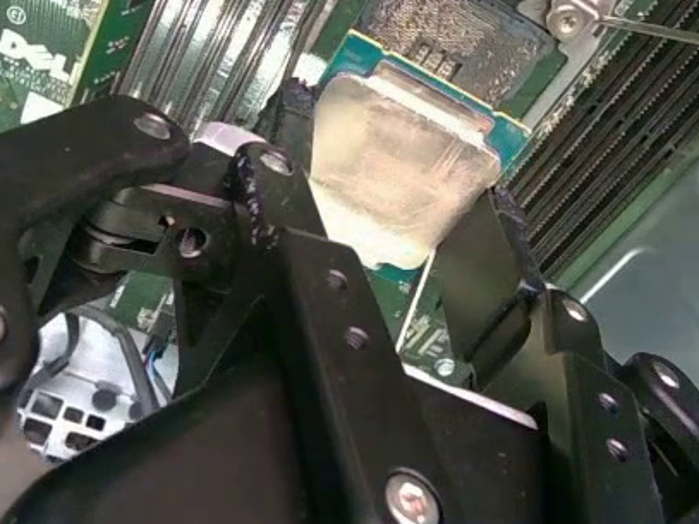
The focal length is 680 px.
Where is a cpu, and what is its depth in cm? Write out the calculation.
Pixel: (399, 155)
Endpoints: (313, 119), (466, 207)
Size in the image = √((466 − 313)² + (207 − 119)²) = 177 px
Actual size ≈ 4.0 cm
Depth = focal length × actual size ÷ size in the image = 680 × 4.0 ÷ 177 = 15.4 cm
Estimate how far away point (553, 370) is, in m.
0.101
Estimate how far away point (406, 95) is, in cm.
13.8
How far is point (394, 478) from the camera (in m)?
0.063
